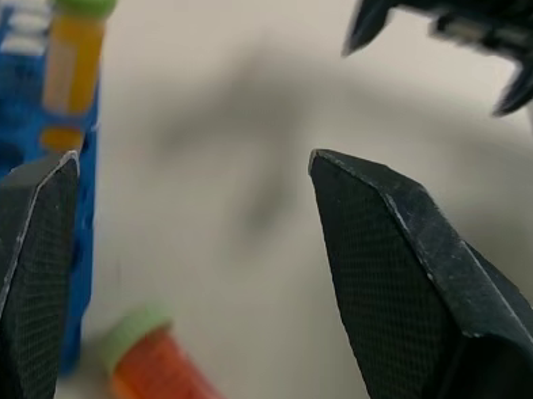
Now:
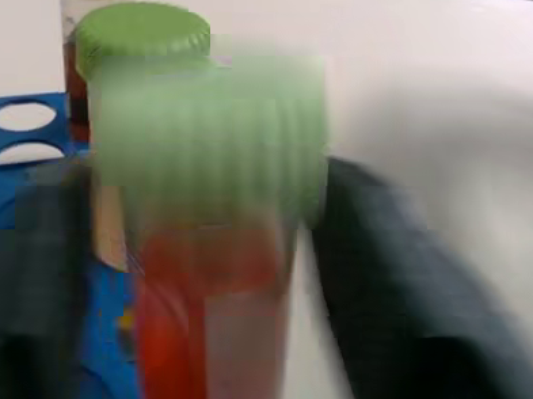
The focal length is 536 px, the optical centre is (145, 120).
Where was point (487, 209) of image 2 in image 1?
hidden
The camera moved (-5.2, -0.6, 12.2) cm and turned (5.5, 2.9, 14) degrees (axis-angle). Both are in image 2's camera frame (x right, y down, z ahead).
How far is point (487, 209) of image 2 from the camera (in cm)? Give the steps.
Same point in image 1: hidden, so can't triangulate
Depth: about 24.4 cm
